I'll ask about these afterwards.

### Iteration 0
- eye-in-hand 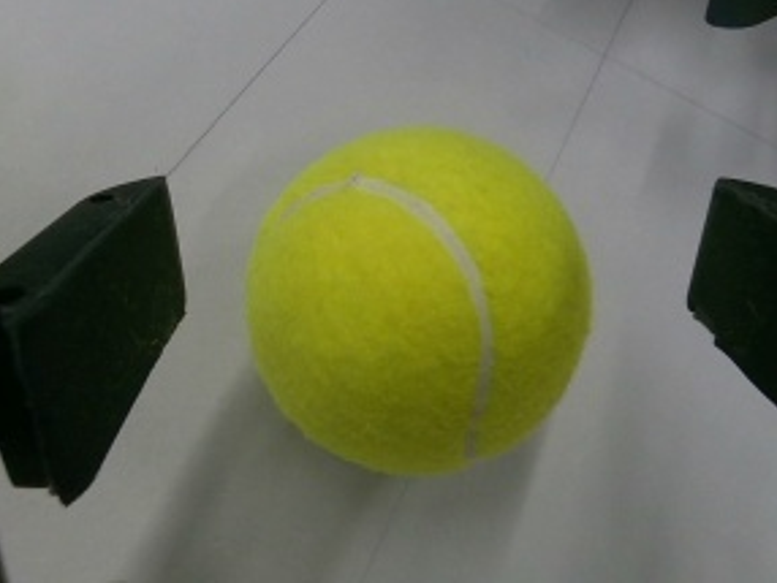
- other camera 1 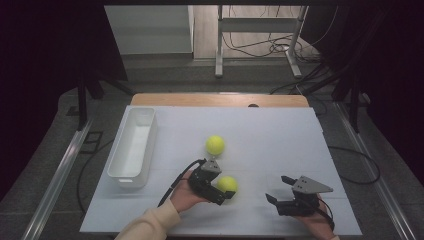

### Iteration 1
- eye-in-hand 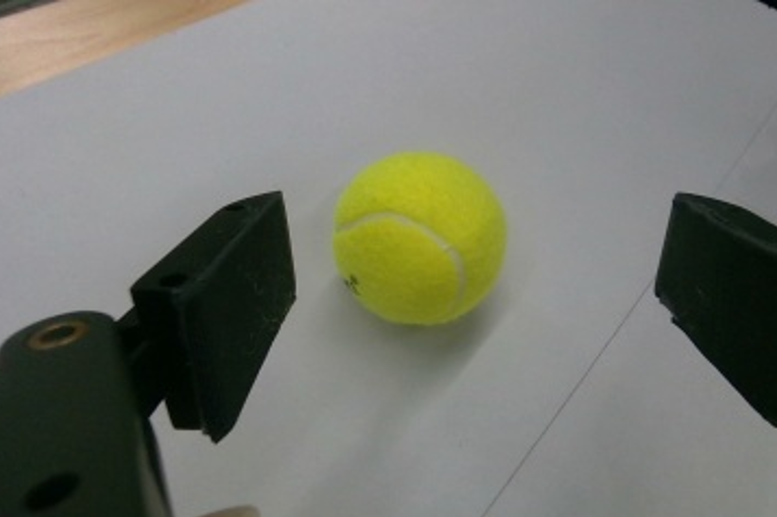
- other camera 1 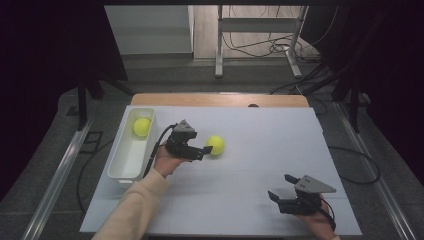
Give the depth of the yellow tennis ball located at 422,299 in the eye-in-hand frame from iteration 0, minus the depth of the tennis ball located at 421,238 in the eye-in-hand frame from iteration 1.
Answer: -0.068m
